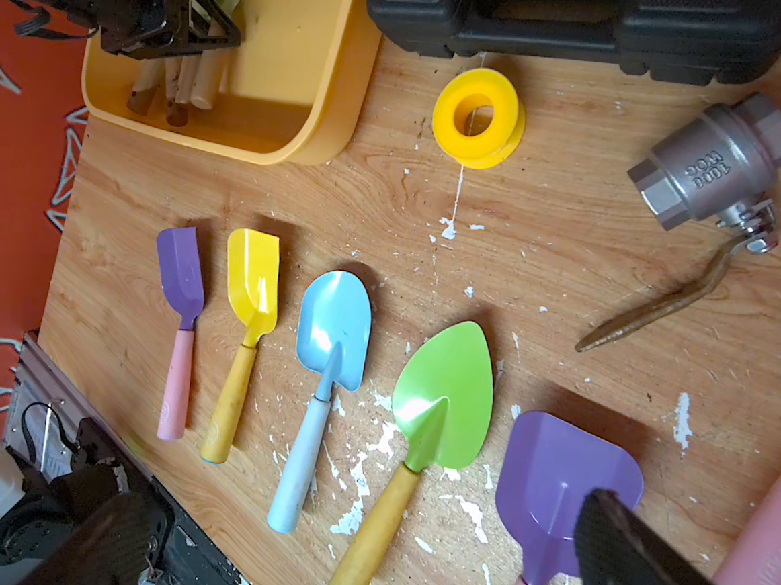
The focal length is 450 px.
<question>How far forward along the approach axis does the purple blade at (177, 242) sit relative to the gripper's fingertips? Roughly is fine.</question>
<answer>About 0.37 m.</answer>
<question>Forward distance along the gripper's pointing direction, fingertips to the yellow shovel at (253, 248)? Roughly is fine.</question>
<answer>About 0.31 m.</answer>
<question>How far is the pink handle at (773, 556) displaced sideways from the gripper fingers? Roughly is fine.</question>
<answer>0.19 m right.</answer>
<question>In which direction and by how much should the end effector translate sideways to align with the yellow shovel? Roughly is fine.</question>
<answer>0.10 m left.</answer>
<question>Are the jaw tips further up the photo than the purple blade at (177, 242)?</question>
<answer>No.</answer>
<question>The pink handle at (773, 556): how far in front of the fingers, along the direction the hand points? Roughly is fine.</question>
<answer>About 0.07 m.</answer>
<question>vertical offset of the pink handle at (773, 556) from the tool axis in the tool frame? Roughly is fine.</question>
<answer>0.12 m down.</answer>
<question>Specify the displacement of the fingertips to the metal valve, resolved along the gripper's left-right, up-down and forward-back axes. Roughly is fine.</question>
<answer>0.17 m right, 0.03 m up, 0.15 m forward.</answer>
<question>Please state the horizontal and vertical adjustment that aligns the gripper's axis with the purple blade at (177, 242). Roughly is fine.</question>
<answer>0.20 m left, 0.11 m down.</answer>
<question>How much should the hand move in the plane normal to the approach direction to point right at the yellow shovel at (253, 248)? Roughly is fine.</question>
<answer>0.10 m left, 0.09 m down.</answer>
